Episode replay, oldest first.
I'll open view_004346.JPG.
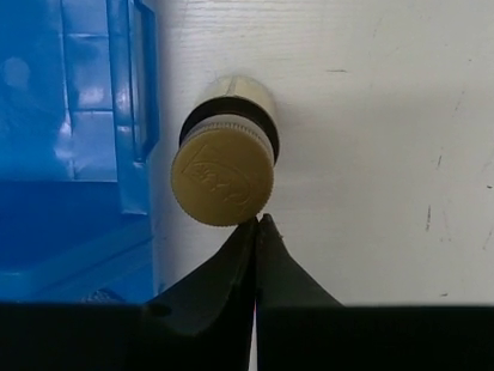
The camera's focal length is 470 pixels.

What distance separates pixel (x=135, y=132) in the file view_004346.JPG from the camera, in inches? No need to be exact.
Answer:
9 in.
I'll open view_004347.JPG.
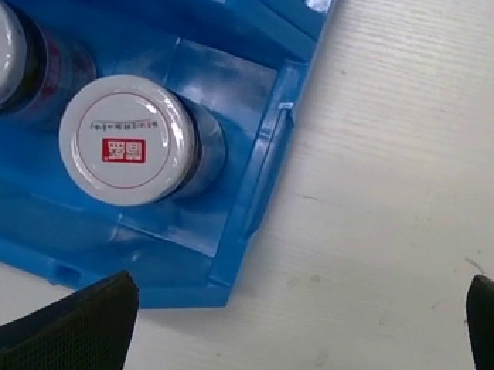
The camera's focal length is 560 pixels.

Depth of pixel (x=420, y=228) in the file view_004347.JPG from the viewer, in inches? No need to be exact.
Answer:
13 in.
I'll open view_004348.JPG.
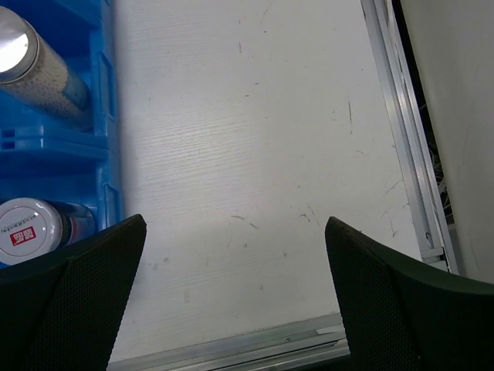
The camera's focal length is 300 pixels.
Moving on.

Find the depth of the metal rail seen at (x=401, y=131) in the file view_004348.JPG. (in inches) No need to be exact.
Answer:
17 in.
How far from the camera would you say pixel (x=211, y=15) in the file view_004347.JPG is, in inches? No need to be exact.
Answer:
11 in.
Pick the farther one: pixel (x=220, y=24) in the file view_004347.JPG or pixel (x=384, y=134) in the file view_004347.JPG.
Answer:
Pixel (x=384, y=134) in the file view_004347.JPG.
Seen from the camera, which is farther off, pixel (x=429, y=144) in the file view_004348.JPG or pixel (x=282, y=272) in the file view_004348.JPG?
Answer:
Pixel (x=429, y=144) in the file view_004348.JPG.
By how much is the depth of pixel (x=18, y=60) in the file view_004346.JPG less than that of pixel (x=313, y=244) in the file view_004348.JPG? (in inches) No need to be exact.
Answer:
5 in.
